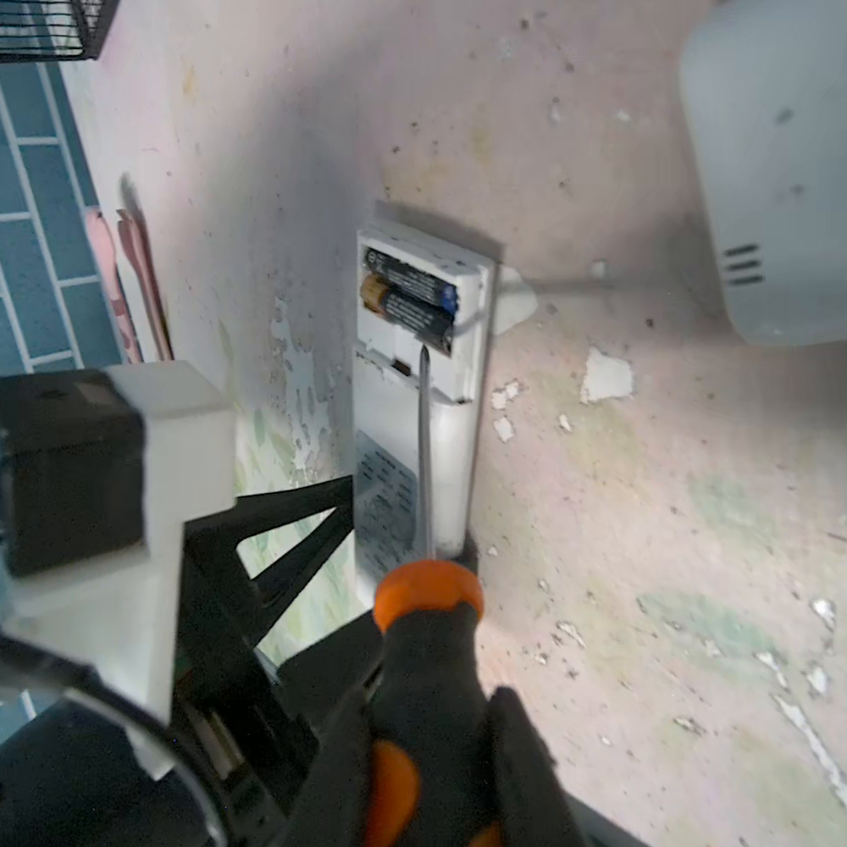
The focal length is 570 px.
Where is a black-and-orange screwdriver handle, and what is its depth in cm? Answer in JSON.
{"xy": [429, 816], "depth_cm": 6.4}
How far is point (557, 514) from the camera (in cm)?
16.8
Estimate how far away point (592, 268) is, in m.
0.137
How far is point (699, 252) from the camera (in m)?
0.117
